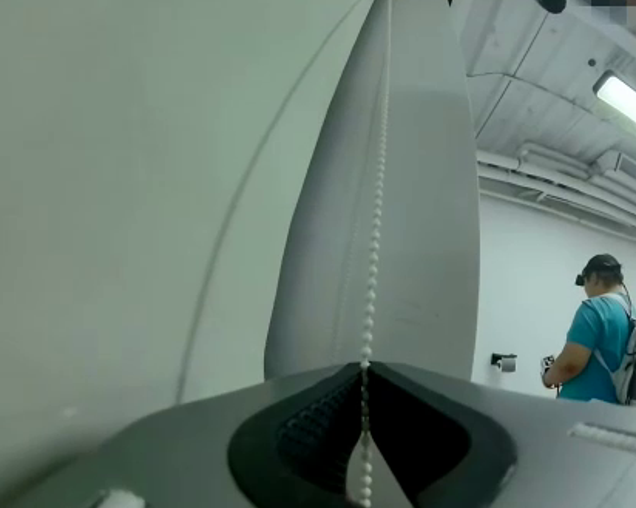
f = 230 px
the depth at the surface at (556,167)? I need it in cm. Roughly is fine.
The surface at (556,167) has a depth from the camera of 139 centimeters.
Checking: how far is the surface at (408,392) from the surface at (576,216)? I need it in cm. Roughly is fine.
The distance of the surface at (408,392) from the surface at (576,216) is about 330 centimeters.
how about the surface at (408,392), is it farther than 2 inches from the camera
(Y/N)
Y
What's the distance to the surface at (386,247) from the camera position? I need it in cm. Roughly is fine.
The surface at (386,247) lies at roughly 25 centimeters from the camera.
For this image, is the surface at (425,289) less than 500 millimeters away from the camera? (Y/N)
Y
